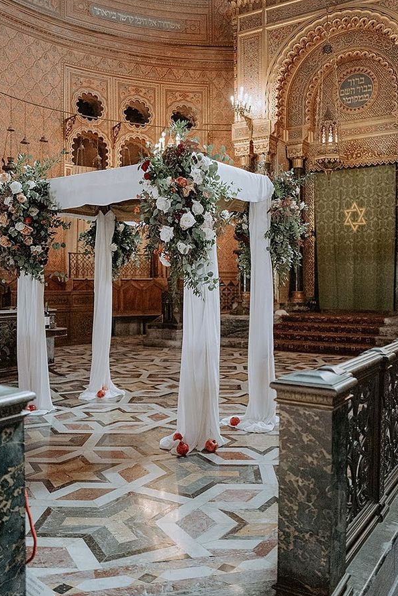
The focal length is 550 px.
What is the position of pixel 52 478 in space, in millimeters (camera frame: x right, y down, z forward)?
(-1015, 1252, 3858)

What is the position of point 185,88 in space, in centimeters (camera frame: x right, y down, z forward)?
(-33, -521, 1360)

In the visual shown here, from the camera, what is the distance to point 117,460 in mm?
4234

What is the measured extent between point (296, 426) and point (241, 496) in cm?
155

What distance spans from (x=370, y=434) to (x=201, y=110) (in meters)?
12.0

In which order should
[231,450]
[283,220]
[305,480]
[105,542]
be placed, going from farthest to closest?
[283,220], [231,450], [105,542], [305,480]

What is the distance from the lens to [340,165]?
39.9 ft

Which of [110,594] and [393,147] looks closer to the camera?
[110,594]

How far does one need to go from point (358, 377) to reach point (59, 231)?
10155mm

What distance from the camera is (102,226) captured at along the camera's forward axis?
677 cm

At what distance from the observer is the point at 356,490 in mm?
2580

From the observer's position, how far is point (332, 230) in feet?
40.9

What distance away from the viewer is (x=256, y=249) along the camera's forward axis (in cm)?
539

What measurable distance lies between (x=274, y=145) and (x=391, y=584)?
35.2 ft

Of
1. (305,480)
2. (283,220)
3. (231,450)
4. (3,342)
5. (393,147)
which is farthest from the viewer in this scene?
(393,147)

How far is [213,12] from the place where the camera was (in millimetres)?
13591

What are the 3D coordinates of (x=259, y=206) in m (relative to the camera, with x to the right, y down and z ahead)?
(0.60, -0.90, 5.42)

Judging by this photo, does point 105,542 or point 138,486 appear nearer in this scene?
point 105,542

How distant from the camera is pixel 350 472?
2585 mm

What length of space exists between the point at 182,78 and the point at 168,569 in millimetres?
12866

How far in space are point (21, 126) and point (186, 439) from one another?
8.87m

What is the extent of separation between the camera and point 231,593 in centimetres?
237

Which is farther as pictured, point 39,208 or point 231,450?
point 39,208
